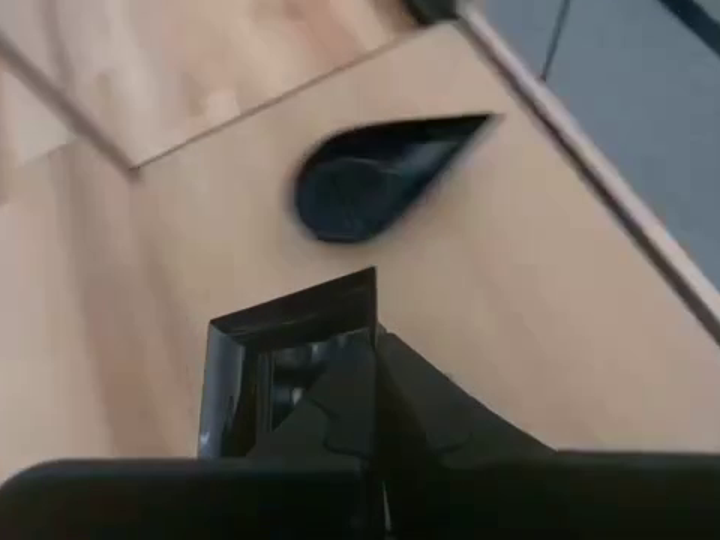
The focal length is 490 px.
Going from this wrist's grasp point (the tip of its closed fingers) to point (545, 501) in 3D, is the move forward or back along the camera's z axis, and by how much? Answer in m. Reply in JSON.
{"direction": "back", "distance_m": 0.070}

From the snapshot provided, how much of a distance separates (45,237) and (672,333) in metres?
0.35

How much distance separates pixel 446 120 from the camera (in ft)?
0.74

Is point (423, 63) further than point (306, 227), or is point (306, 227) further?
point (423, 63)

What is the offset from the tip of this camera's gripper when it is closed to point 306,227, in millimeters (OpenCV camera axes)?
(-29, -39, 119)

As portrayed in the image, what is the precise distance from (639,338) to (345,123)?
0.555ft

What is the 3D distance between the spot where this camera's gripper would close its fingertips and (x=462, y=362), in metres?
0.11

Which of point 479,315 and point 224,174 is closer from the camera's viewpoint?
point 479,315

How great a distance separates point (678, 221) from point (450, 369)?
1.15 meters

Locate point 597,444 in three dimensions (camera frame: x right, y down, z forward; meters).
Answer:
(0.090, 0.066, 0.190)

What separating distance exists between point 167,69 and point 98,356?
213 mm

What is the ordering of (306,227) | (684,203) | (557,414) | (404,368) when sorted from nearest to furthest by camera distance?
1. (404,368)
2. (557,414)
3. (306,227)
4. (684,203)

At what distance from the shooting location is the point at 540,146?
0.24 metres

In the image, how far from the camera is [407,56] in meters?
0.27

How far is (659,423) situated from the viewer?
190 millimetres

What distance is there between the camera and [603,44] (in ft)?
4.37

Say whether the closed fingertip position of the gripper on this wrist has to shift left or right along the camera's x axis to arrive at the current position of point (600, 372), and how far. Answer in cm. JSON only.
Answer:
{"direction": "right", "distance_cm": 9.2}

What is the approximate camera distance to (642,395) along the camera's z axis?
195mm

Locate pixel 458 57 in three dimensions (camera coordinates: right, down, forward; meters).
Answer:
(0.052, -0.114, 0.267)

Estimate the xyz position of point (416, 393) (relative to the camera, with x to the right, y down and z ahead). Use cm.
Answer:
(0.9, 1.9, 7.7)

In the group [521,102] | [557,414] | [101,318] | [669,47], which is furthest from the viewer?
[669,47]

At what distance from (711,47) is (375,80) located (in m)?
1.42

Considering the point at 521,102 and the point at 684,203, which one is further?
the point at 684,203

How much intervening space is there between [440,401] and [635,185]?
127.9 centimetres

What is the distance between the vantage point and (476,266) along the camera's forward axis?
0.725 feet

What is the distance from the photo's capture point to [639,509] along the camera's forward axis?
37 mm

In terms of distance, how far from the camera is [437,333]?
0.695 feet
